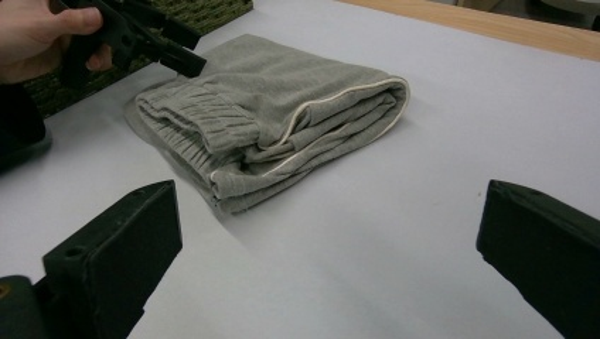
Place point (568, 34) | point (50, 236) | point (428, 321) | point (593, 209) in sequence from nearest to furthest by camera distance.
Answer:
point (428, 321)
point (593, 209)
point (50, 236)
point (568, 34)

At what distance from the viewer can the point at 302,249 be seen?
207 mm

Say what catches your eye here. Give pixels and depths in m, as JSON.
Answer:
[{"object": "garment", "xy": [283, 120], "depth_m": 0.254}]

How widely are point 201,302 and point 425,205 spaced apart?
16.1cm

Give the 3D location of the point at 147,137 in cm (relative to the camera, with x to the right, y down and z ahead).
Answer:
(-15.2, -3.2, 30.8)

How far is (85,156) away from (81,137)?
0.037m

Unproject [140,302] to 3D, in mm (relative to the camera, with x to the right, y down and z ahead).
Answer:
(-38, 32, 73)

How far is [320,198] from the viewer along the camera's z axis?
0.231 meters

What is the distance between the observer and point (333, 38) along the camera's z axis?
15.01 inches

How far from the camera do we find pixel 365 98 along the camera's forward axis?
0.241 metres

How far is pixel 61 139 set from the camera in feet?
1.112

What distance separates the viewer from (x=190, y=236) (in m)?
0.228

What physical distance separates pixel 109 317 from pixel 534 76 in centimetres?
35.1

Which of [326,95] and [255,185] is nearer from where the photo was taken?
[255,185]

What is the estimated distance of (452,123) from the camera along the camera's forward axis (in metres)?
0.258

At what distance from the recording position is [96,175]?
11.35 inches

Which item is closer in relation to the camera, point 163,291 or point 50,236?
point 163,291

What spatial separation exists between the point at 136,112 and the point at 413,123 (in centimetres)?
27.6
